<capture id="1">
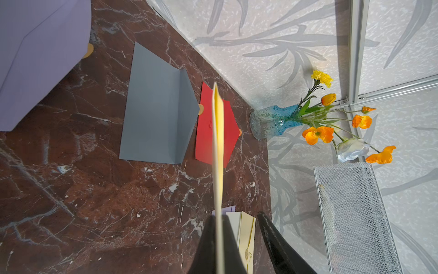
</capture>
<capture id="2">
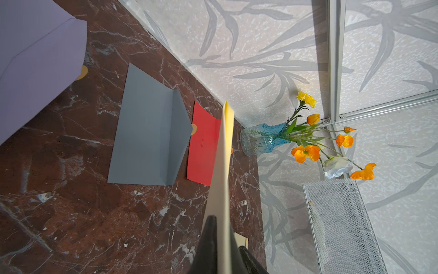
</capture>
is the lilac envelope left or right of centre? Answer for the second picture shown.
left
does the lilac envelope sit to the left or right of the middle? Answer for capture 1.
left
